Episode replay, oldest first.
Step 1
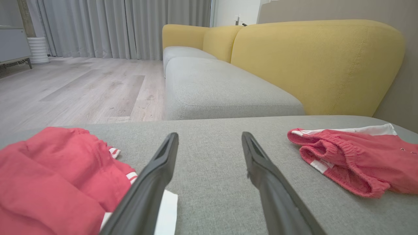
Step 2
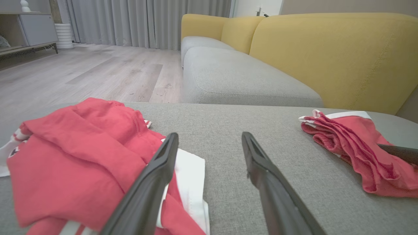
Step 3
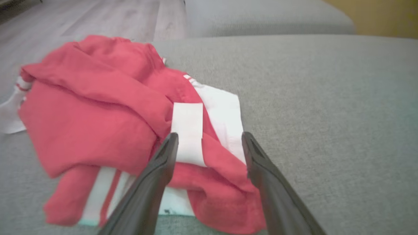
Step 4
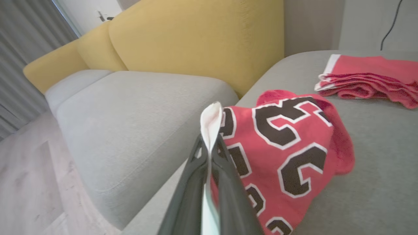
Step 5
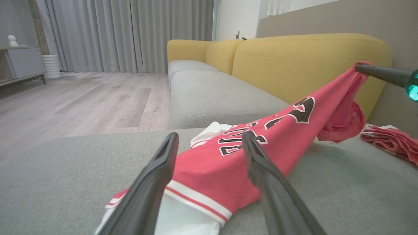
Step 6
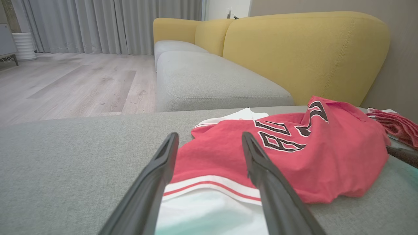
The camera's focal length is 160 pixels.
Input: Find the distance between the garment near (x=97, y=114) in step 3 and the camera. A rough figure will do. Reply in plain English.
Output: It's roughly 11 cm from the lens.
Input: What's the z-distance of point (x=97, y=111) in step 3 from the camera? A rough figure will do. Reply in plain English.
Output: The depth is 11 cm.
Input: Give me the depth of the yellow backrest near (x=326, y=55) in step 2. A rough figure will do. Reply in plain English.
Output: Its depth is about 71 cm.
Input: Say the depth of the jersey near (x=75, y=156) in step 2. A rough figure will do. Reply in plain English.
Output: Depth: 14 cm.
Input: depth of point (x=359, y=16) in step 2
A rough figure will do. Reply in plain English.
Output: Close to 60 cm.
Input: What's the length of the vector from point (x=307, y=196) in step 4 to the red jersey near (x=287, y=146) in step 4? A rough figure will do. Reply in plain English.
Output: Somewhere around 5 cm.
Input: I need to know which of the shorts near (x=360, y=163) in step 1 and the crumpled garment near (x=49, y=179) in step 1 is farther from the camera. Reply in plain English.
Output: The shorts is farther.
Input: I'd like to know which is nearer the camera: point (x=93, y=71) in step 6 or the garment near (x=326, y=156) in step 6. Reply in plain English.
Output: Should be the garment near (x=326, y=156) in step 6.
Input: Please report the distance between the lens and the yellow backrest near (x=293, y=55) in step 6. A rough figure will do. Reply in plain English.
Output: The yellow backrest near (x=293, y=55) in step 6 sits about 75 cm away.
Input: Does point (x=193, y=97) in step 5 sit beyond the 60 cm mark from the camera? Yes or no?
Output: yes
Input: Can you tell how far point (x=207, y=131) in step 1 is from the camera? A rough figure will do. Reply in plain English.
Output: Around 31 cm.
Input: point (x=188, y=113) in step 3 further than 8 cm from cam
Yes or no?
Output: yes
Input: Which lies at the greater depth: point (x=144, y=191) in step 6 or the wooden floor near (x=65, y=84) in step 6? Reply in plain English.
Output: The wooden floor near (x=65, y=84) in step 6 is the farther one.
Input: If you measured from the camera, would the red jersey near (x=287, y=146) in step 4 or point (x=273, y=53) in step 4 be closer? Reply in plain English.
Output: It looks like the red jersey near (x=287, y=146) in step 4 is nearer.
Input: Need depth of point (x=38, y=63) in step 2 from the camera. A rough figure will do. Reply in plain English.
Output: Its depth is about 163 cm.
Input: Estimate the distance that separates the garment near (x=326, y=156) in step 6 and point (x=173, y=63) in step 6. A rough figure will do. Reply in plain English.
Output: It's about 87 cm.
